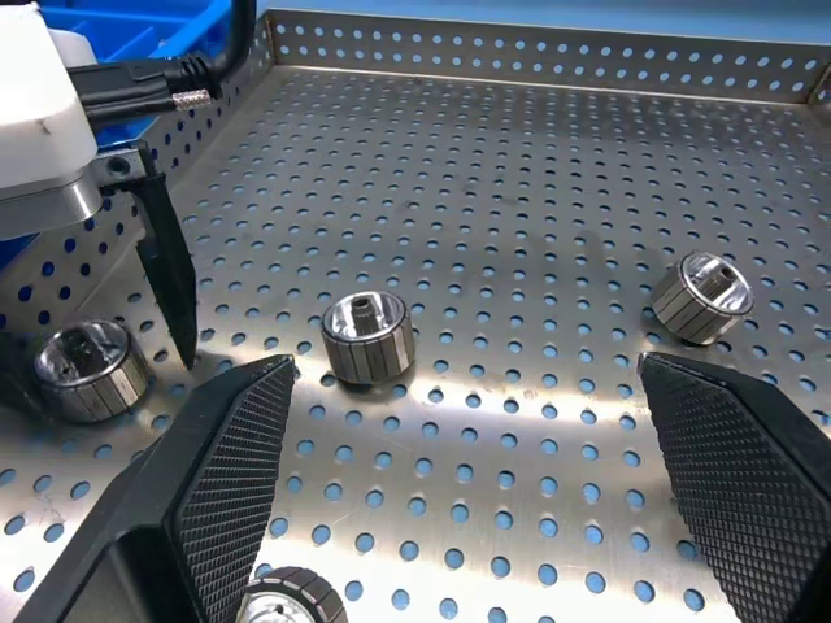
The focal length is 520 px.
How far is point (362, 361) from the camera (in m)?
0.21
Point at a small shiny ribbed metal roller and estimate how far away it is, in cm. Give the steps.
Position in the image: (368, 327)
Endpoints: (358, 294), (380, 382)
Size in the image = √((380 − 358)² + (382 − 294)²) = 91 px
Physical size ≈ 3.9 cm
Distance from the camera = focal length × physical size ÷ size in the image = 520 × 3.9 ÷ 91 = 22.3 cm
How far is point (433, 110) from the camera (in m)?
0.40
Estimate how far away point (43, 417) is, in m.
0.21
